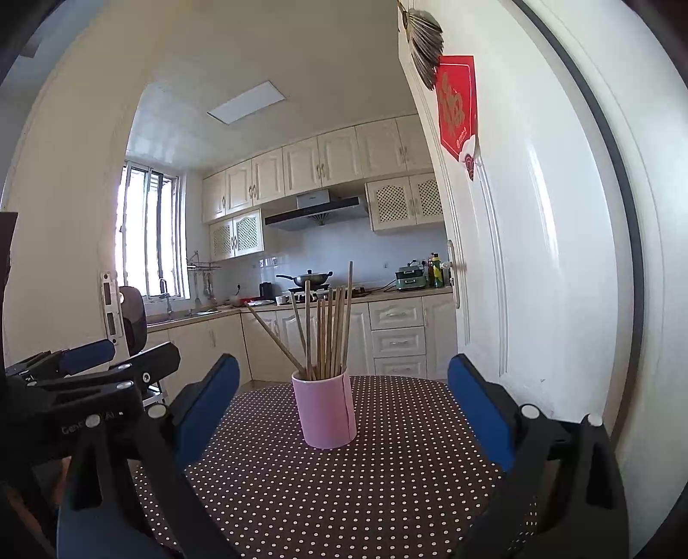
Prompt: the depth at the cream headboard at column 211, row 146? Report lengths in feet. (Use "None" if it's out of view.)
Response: None

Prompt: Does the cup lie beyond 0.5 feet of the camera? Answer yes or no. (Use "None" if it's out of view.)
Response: Yes.

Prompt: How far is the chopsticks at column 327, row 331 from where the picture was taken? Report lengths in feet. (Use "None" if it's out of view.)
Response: 1.2 feet.

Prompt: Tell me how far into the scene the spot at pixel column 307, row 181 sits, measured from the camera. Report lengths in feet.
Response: 7.3 feet.

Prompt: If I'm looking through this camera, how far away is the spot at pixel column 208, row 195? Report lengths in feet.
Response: 8.4 feet.

